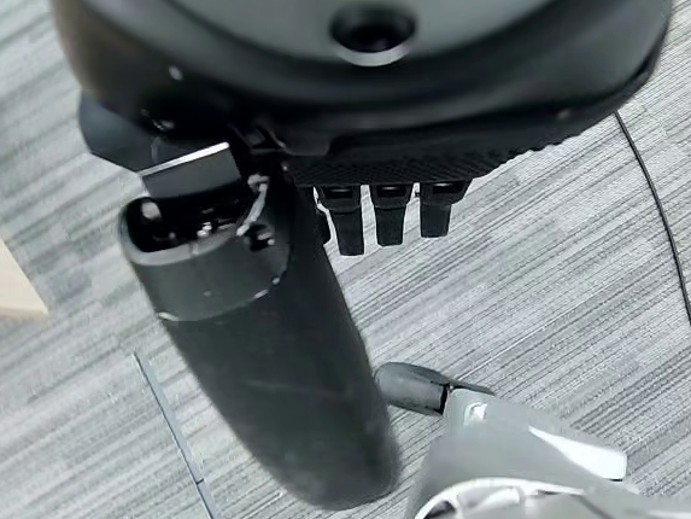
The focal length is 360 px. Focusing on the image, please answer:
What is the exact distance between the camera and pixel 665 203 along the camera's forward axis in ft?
1.902

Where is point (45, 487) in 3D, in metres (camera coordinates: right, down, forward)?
(-0.476, 0.361, 0.569)

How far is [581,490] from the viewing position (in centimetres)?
14.4

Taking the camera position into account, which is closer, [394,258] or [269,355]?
[269,355]

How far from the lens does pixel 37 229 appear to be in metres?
0.645

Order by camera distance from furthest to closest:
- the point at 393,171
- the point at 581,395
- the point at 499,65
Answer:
the point at 581,395 > the point at 393,171 > the point at 499,65

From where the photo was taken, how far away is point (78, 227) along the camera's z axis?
637mm

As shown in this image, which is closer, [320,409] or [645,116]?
[320,409]

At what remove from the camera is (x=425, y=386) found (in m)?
0.550

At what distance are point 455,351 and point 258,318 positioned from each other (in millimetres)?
557

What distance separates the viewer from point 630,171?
59.8cm

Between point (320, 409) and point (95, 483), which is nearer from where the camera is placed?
point (320, 409)

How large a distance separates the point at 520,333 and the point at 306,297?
587 millimetres

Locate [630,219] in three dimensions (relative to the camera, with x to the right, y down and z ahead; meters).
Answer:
(0.455, -0.064, 0.584)

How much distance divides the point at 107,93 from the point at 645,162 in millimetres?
762

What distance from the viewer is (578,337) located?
0.564m

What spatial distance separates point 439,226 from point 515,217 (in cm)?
51.2

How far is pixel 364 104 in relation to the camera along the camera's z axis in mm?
50

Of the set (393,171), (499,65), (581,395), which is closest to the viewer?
(499,65)

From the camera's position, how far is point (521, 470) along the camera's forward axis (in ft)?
0.554

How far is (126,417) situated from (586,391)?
28.36 inches

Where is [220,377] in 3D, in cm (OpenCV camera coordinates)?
(-2.2, 2.1, 6.5)
